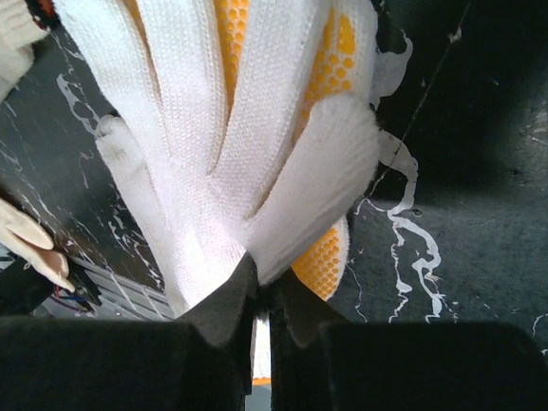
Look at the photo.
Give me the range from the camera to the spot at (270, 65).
0.112 meters.
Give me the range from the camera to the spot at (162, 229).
0.184 meters.
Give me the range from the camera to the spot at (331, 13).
0.100 meters.
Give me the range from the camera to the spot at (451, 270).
0.147 meters.
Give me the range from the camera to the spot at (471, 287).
0.147 meters.
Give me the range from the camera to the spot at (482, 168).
0.114 meters.
